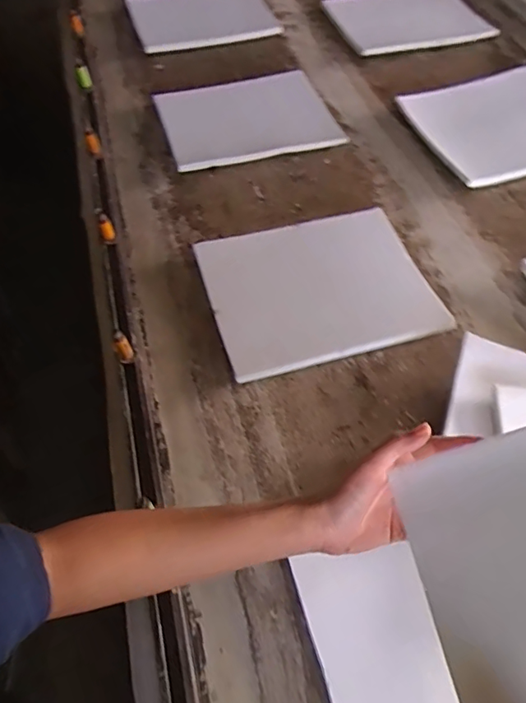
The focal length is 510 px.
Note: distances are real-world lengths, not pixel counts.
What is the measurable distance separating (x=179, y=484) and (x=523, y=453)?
32.7cm

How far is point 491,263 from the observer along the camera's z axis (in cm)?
67.9

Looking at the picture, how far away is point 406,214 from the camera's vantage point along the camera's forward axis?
2.419 feet

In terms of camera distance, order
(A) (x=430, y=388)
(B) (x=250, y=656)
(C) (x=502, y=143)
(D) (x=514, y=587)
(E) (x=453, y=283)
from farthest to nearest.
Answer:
(C) (x=502, y=143) > (E) (x=453, y=283) > (A) (x=430, y=388) > (B) (x=250, y=656) > (D) (x=514, y=587)

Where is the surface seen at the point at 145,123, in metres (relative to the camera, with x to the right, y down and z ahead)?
(-0.202, -0.390, 0.877)

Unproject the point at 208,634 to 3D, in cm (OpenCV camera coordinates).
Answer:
(-4.9, 25.1, 45.5)

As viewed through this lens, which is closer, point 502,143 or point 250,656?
point 250,656

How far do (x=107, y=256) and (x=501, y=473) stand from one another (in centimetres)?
50.3

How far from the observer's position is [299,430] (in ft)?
1.840

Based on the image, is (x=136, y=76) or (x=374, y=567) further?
(x=136, y=76)

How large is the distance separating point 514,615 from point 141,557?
261 millimetres

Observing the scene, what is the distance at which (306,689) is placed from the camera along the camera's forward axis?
0.428 metres

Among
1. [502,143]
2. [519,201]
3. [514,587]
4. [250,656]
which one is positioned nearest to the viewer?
[514,587]

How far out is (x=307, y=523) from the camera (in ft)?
1.235

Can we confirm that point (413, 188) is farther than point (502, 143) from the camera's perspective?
No

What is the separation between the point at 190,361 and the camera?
61.0 centimetres

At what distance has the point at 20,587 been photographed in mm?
305

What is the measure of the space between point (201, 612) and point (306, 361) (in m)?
0.283

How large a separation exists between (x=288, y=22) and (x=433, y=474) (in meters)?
1.047

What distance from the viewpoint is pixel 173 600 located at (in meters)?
0.437

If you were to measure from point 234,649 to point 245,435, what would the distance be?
20.1cm

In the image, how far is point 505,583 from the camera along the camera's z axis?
35.6cm

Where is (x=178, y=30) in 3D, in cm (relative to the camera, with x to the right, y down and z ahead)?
(-18.2, -69.3, 110.3)
